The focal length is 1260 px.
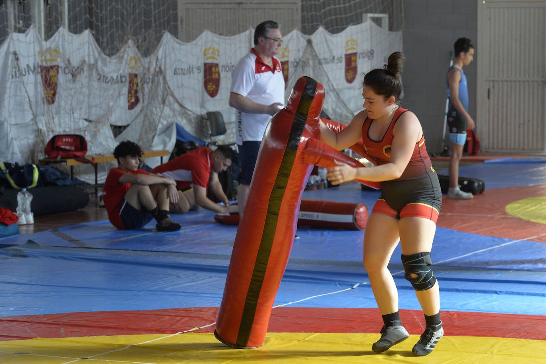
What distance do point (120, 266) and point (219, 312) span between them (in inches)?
131

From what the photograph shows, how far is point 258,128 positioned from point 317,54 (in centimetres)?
1247

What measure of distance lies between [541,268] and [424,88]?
57.0 ft

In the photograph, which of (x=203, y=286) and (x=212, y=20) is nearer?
(x=203, y=286)

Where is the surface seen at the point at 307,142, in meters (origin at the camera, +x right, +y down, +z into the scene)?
(0.13, -0.15, 4.80)

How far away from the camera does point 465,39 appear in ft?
40.9

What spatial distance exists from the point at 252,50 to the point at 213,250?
4.95 feet

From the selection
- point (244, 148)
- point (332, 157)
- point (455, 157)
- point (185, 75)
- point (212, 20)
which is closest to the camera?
point (332, 157)

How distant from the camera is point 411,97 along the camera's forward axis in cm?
2497

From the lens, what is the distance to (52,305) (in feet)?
21.5

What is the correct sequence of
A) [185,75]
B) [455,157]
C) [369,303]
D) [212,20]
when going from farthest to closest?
[212,20]
[185,75]
[455,157]
[369,303]

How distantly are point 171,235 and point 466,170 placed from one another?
361 inches

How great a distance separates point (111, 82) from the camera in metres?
17.9

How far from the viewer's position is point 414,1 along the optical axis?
24.7 m

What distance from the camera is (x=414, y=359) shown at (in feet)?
15.3

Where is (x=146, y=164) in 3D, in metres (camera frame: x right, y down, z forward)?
(-1.78, -0.24, 17.69)

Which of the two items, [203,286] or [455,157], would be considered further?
[455,157]

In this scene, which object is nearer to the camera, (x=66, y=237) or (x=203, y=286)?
(x=203, y=286)

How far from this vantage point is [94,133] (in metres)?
17.3

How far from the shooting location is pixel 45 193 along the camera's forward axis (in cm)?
1317

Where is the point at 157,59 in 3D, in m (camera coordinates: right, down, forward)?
(-1.72, -1.81, 18.64)

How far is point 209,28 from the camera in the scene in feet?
75.6

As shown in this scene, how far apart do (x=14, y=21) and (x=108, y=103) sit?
1.79 m
